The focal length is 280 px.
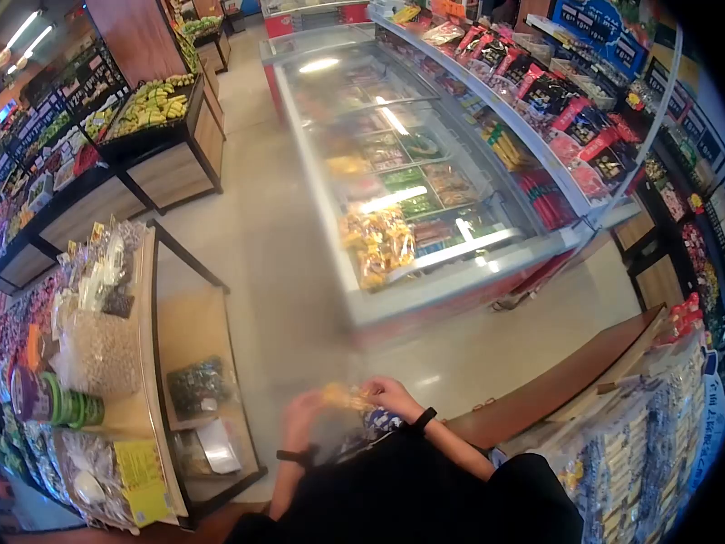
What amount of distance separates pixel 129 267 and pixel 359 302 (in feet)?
2.81

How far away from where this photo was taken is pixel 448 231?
1050 millimetres

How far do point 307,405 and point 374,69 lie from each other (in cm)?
212.9

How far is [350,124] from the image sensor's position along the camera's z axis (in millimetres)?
1338

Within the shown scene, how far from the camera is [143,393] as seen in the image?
2.029 feet

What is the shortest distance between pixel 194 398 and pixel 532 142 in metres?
1.87

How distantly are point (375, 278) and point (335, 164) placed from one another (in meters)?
0.65

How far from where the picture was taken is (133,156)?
1274 millimetres

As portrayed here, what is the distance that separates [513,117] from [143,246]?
1.47 metres

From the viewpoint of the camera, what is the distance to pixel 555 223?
2.778 ft

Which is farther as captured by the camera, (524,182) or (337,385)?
(524,182)

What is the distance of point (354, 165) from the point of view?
3.966 feet

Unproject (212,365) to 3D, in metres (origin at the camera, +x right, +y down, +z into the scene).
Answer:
(-0.791, 0.504, 1.273)

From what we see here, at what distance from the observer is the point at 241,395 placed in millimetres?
1280

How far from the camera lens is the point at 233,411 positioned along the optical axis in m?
1.19

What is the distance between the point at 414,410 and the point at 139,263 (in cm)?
104.3

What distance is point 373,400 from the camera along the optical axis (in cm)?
55.9

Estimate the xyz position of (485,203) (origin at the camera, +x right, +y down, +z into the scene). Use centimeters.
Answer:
(53.6, -29.1, 109.3)

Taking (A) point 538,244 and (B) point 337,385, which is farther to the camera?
(A) point 538,244

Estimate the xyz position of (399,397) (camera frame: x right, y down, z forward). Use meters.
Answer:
(0.079, 0.254, 0.524)
